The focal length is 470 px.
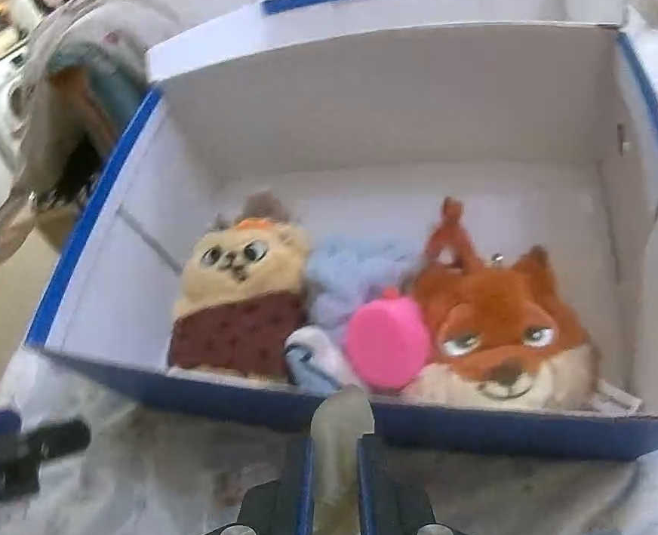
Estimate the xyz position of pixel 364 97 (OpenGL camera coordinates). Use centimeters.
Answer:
(2.5, 12.3, -31.8)

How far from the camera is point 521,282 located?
0.238 m

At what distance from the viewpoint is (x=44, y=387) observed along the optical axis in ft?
1.098

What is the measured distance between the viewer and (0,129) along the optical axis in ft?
7.300

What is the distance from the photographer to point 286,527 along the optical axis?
0.075m

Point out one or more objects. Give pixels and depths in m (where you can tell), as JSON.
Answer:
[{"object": "blue cardboard box", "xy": [491, 423]}, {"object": "orange fox plush", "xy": [506, 329], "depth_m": 0.219}, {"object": "brown spotted wrap", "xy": [239, 336], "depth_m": 0.264}, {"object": "pink round toy", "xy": [389, 348], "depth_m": 0.232}]

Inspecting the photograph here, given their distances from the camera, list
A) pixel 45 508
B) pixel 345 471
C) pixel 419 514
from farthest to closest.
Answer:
pixel 45 508, pixel 345 471, pixel 419 514

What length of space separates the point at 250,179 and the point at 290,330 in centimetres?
20.0

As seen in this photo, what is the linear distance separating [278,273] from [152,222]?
0.125m

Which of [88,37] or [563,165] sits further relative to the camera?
[88,37]

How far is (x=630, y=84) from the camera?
0.204m

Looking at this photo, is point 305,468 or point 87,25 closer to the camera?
point 305,468

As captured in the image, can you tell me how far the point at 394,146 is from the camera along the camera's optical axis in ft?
1.159

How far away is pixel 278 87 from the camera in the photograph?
324 millimetres

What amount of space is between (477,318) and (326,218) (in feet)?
0.533

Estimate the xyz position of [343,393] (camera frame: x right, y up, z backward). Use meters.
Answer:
(0.005, -0.039, -0.139)

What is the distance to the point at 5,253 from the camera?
185.3 cm

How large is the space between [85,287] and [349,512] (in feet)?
0.747
